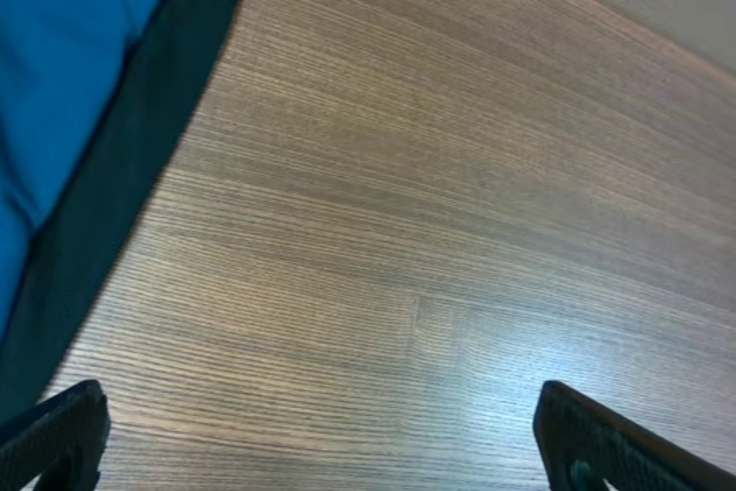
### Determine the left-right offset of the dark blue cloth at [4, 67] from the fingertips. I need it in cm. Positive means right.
-14.8

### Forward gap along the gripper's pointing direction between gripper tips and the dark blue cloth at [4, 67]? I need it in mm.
147

